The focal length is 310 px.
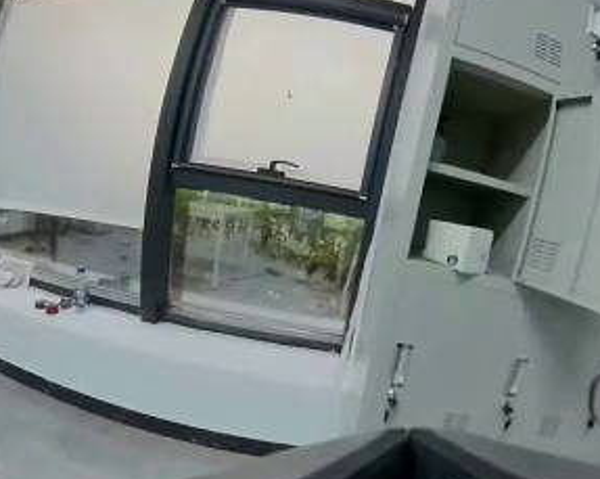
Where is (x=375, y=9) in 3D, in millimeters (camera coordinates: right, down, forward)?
(259, -987, 1184)

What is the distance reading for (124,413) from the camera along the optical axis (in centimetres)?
122.4

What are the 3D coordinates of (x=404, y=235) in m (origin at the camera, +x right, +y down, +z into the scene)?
(0.197, -0.010, 0.579)

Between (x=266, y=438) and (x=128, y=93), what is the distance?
1.613 metres

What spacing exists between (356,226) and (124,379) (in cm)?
116.3

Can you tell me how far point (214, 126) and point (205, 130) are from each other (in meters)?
0.042

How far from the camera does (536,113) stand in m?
0.601

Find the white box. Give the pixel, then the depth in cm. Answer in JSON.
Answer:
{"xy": [458, 245], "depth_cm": 55.7}

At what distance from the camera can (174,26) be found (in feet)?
4.451

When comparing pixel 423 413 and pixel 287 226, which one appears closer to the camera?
pixel 423 413

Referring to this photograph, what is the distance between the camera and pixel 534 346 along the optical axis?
1.795 ft

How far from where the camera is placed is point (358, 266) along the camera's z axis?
1.394 meters

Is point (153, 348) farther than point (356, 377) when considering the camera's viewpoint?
Yes

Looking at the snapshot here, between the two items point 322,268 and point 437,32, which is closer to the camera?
point 437,32

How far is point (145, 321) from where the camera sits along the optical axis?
1444mm

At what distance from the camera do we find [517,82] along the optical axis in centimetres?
51.9

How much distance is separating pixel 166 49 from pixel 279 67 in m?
0.541

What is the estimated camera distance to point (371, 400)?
0.619 m
